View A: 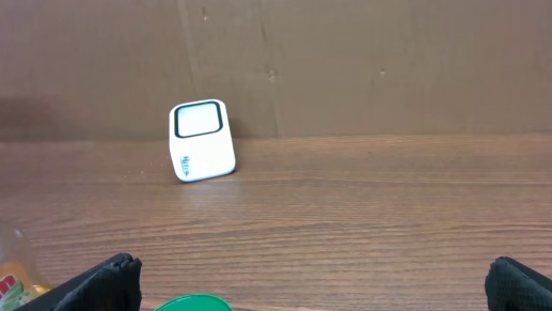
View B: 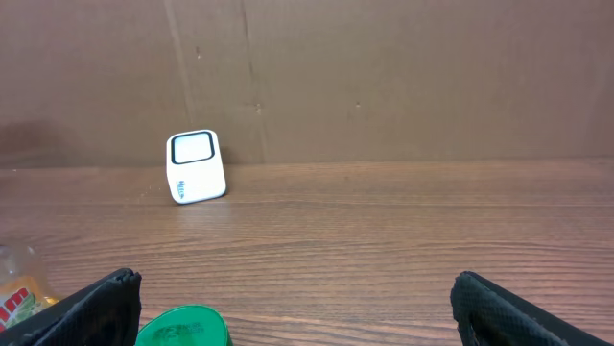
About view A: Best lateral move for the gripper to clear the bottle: right.
